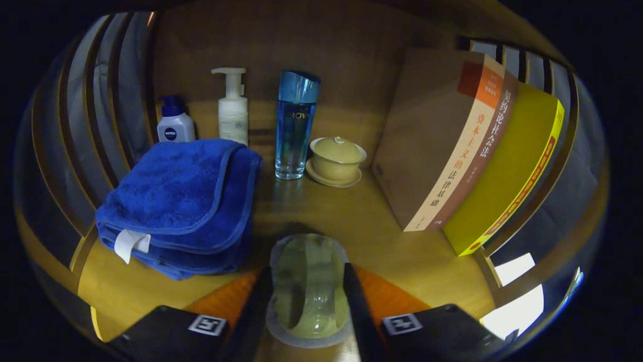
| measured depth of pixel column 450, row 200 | 23.4 centimetres |
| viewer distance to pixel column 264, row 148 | 35.0 centimetres |
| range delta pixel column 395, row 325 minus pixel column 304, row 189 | -24.9 centimetres |
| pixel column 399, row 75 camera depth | 27.8 centimetres |
